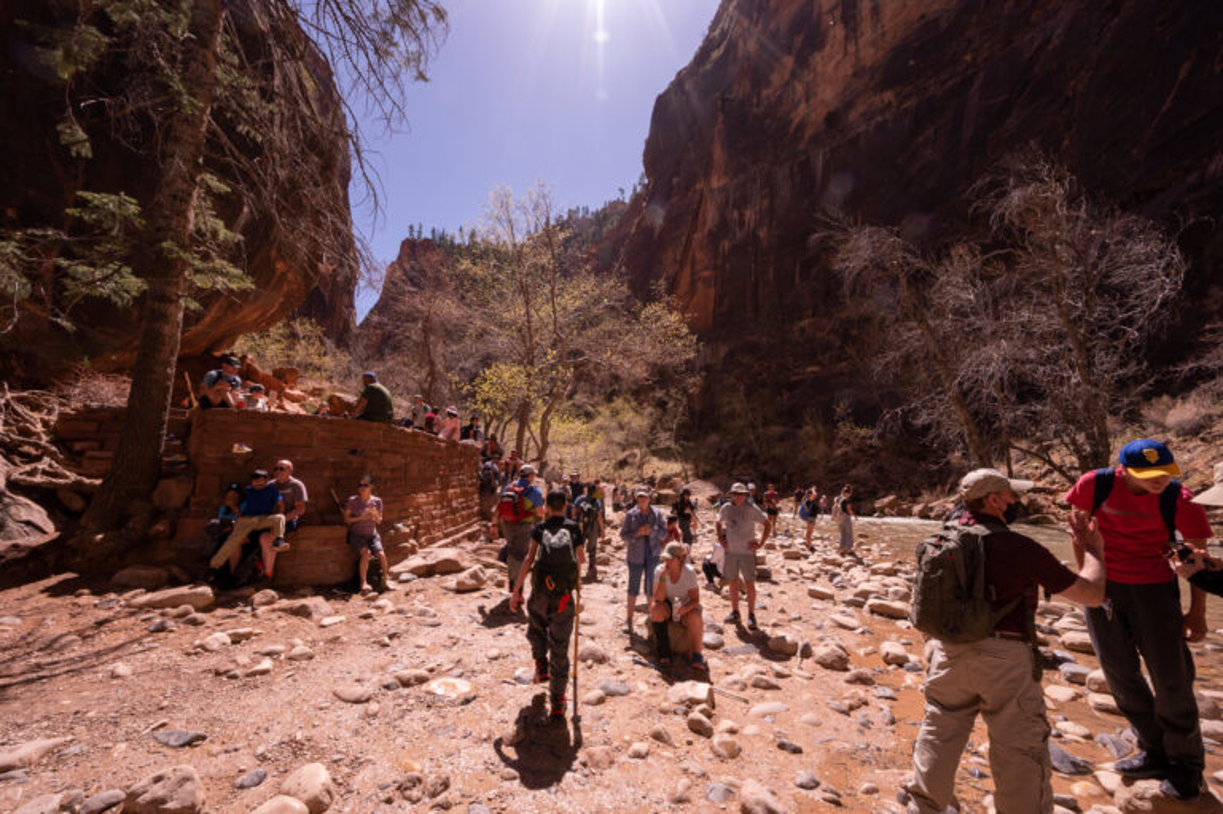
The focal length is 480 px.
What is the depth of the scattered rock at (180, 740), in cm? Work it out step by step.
Edge pixels: (153, 734), (206, 739)
Physical span: about 33.3 cm
Apparent span = sqrt((206 - 153)^2 + (739 - 734)^2) = 53 px
Distance = focal length * physical span / apparent span = 480 * 33.3 / 53 = 301.6 cm
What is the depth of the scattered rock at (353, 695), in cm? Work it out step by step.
Edge pixels: (332, 693), (374, 693)
Physical span: about 32.4 cm
Apparent span = 374 - 332 = 42 px
Distance = focal length * physical span / apparent span = 480 * 32.4 / 42 = 370.3 cm
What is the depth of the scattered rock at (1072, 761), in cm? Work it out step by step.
Edge pixels: (1048, 745), (1091, 772)
Physical span: about 38.3 cm
Apparent span = sqrt((1091 - 1048)^2 + (772 - 745)^2) = 51 px
Distance = focal length * physical span / apparent span = 480 * 38.3 / 51 = 360.5 cm
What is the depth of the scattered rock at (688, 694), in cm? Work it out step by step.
Edge pixels: (668, 692), (714, 695)
Physical span: about 40.4 cm
Apparent span = sqrt((714 - 668)^2 + (695 - 692)^2) = 46 px
Distance = focal length * physical span / apparent span = 480 * 40.4 / 46 = 421.6 cm
